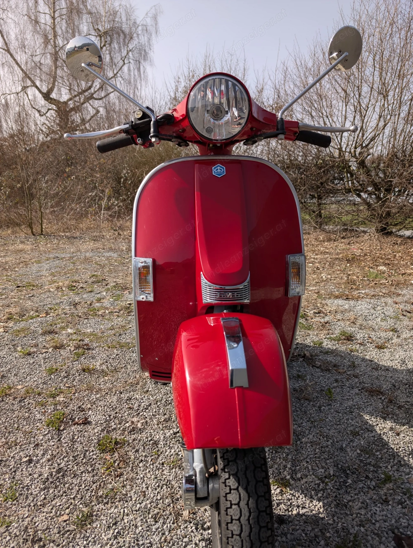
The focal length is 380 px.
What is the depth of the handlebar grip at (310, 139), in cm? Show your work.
Endpoints: (297, 134), (330, 142)
Real size ~ 9.6 cm
Apparent size = sqrt((330 - 297)**2 + (142 - 134)**2) = 34 px
Distance from the camera = focal length * real size / apparent size = 380 * 9.6 / 34 = 107.3 cm
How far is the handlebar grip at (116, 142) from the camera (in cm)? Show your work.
Endpoints: (96, 148), (133, 137)
Real size ~ 10.3 cm
Apparent size = sqrt((133 - 96)**2 + (148 - 137)**2) = 39 px
Distance from the camera = focal length * real size / apparent size = 380 * 10.3 / 39 = 100.4 cm
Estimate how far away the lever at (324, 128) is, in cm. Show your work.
Endpoints: (298, 126), (357, 129)
Real size ~ 16.1 cm
Apparent size = sqrt((357 - 298)**2 + (129 - 126)**2) = 59 px
Distance from the camera = focal length * real size / apparent size = 380 * 16.1 / 59 = 103.7 cm
